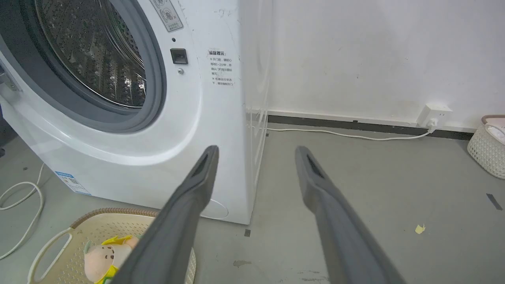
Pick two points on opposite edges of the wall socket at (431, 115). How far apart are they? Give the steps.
Actual size ≈ 10.8 cm
Opposite edges: (420, 114), (449, 117)
Apparent size = √((449 − 420)² + (117 − 114)²) = 29 px
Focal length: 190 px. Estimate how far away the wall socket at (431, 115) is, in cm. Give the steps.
Distance from the camera = focal length × actual size ÷ apparent size = 190 × 10.8 ÷ 29 = 70.8 cm
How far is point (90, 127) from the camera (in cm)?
42.9
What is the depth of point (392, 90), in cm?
74.3
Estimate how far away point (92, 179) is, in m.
0.543
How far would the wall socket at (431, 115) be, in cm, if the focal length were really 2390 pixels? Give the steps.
Distance from the camera = focal length × actual size ÷ apparent size = 2390 × 10.8 ÷ 29 = 890.1 cm
